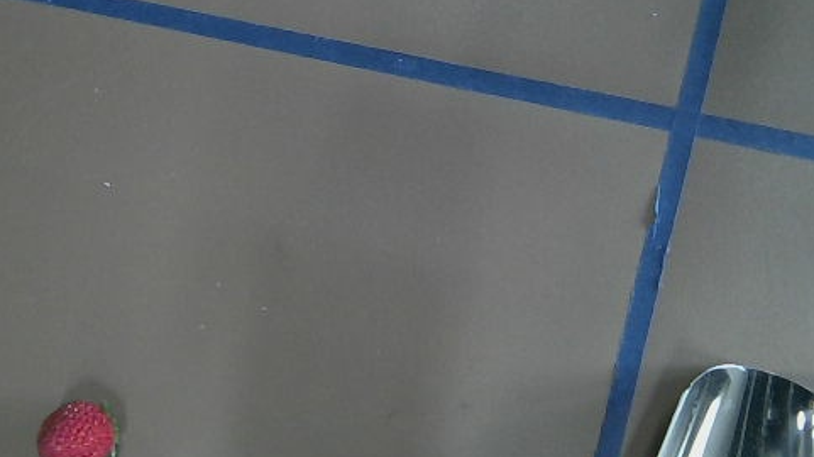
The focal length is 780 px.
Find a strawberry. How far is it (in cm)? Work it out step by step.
Location: (77, 439)
Endpoints: (38, 439), (117, 439)
Apparent span = 117 - 38 = 79 px
Actual span ~ 3.2 cm
Distance = focal length * actual span / apparent span = 780 * 3.2 / 79 = 31.6 cm
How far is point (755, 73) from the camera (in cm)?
32.4
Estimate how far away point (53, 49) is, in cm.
35.8
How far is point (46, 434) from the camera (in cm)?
33.0
